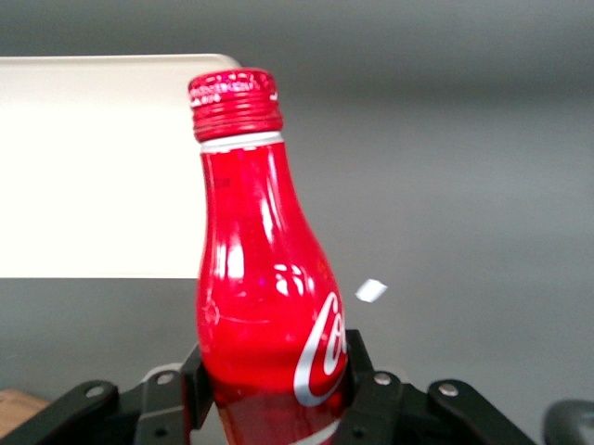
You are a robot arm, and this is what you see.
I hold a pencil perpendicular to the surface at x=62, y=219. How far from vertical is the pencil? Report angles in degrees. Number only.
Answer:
0
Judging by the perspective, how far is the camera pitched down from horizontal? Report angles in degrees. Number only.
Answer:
83
